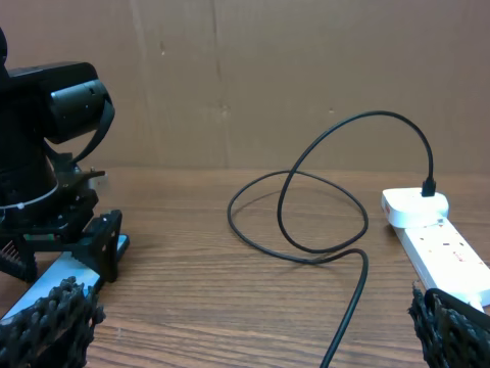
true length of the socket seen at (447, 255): 106 millimetres
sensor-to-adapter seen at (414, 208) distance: 387 millimetres
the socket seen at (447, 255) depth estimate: 347 millimetres
